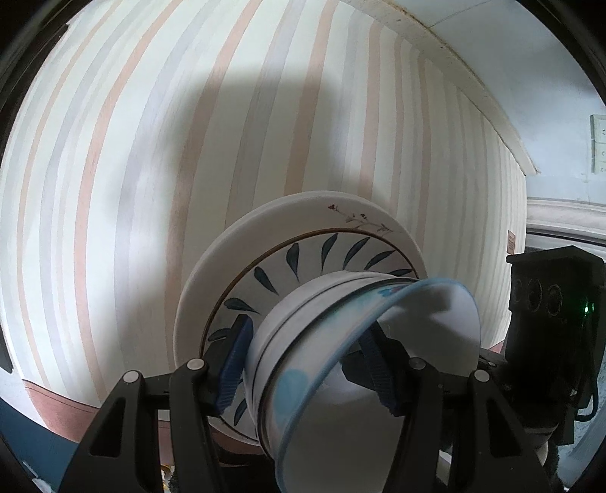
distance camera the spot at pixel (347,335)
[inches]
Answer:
roughly 3 inches
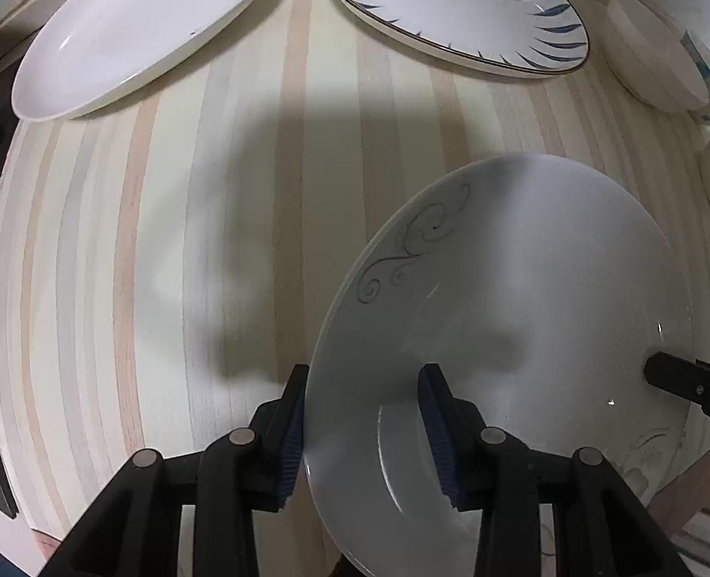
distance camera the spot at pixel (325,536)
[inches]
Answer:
roughly 5 inches
